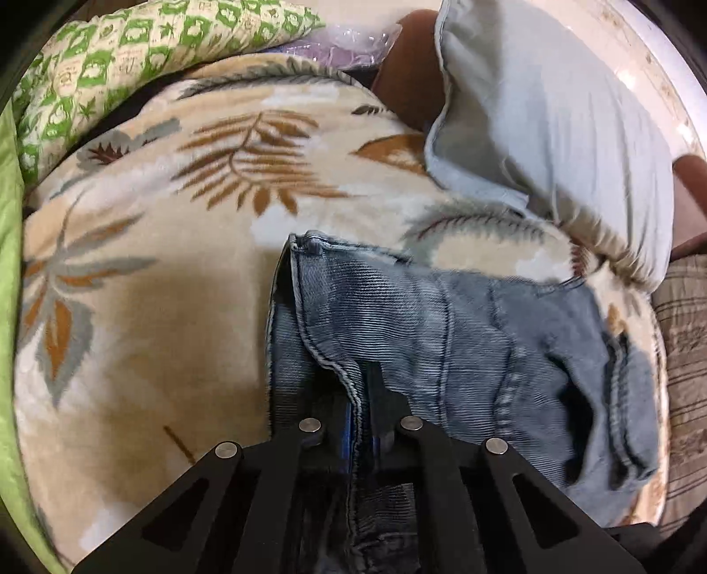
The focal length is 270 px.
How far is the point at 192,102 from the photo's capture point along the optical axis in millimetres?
188

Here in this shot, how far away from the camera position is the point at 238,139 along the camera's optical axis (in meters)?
0.17

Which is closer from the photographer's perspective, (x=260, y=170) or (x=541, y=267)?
(x=260, y=170)

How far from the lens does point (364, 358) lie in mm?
117

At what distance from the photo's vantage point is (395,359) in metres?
0.12

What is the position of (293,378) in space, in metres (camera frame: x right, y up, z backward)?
(-0.028, -0.033, -0.114)

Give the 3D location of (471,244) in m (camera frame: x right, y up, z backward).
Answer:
(0.097, 0.048, -0.213)

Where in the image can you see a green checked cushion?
(133, 58)

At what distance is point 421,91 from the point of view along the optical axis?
27.5cm

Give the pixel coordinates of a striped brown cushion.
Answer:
(685, 353)

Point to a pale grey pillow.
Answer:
(553,124)

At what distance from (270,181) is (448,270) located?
0.14m

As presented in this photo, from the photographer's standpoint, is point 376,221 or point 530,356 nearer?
point 530,356

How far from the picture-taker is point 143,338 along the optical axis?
0.347 ft

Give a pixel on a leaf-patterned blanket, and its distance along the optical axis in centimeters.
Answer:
(155, 274), 12.2 centimeters

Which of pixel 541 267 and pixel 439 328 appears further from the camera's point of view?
pixel 541 267

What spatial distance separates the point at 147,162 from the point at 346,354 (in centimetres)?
19.1

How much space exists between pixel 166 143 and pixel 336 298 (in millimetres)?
178

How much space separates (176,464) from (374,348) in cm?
10.7

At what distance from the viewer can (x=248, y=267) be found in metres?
0.14

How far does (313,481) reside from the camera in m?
0.06
